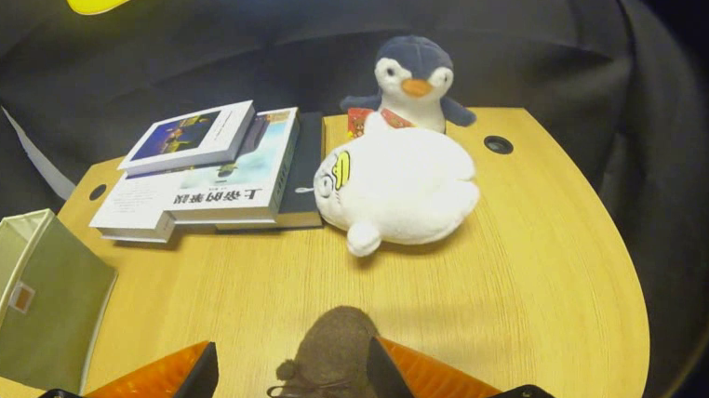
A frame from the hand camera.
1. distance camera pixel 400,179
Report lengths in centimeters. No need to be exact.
~29 cm
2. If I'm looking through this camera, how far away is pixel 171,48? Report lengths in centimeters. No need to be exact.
~48 cm
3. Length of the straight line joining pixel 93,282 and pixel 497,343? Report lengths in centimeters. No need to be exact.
~54 cm
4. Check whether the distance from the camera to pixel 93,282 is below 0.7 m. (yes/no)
yes
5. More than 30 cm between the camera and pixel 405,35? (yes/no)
yes
